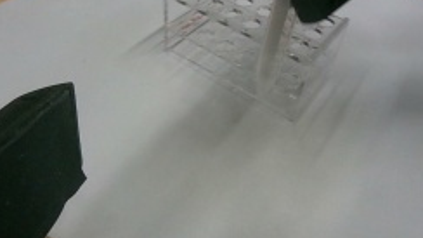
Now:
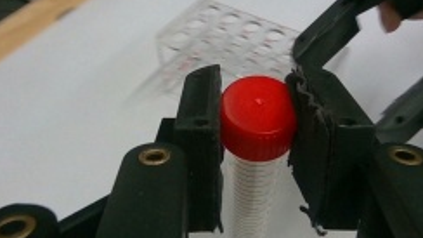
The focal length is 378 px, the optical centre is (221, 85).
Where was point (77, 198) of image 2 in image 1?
hidden
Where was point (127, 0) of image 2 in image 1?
out of view
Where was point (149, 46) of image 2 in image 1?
[151, 8]
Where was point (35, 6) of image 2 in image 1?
out of view
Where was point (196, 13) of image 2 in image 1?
out of view
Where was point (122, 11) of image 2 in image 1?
out of view
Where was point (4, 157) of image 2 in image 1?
out of view
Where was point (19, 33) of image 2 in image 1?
out of view
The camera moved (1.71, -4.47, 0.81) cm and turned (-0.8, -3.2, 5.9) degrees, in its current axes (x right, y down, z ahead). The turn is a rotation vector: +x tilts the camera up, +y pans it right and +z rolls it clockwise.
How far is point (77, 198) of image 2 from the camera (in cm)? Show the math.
Match in image 1: hidden, so can't triangulate
Depth ≈ 31.1 cm
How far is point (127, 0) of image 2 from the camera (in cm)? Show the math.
Match in image 1: out of view, so can't triangulate
Depth ≈ 51.7 cm
